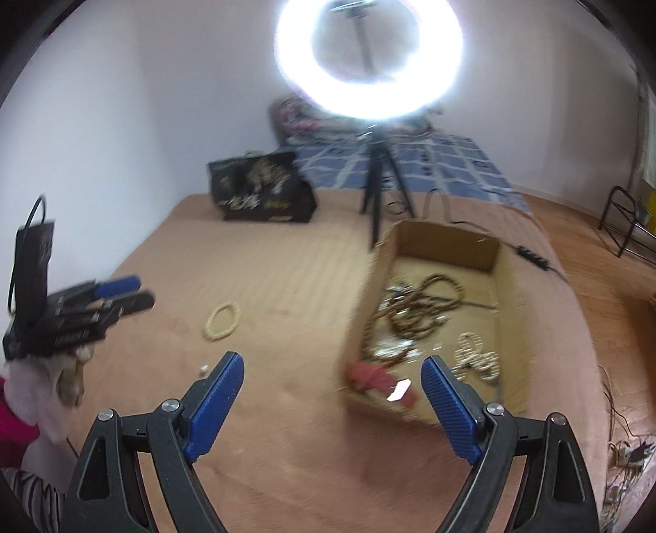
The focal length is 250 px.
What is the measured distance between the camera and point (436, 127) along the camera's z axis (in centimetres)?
122.8

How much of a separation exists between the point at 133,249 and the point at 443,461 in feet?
2.545

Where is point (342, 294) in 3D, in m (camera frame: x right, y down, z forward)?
(0.017, 0.013, 0.341)

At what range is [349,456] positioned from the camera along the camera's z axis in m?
0.192

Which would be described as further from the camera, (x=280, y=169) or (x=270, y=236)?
(x=270, y=236)

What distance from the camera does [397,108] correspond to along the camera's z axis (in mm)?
280

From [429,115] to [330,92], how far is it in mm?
814

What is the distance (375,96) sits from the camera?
0.280 metres

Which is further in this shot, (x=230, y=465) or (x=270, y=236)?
(x=270, y=236)

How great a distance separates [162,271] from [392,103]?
1.673 ft

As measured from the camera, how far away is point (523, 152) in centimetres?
110.1

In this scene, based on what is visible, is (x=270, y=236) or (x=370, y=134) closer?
(x=370, y=134)

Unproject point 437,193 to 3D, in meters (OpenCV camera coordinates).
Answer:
(0.255, -0.218, 0.534)

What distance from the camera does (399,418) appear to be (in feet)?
0.616

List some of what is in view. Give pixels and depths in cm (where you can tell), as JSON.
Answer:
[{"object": "bracelet", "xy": [222, 322]}, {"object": "cardboard box", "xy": [361, 312], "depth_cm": 24.8}]

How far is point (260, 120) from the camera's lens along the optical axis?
945mm

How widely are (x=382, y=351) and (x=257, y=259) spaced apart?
0.874 ft

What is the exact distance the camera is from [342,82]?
285 millimetres
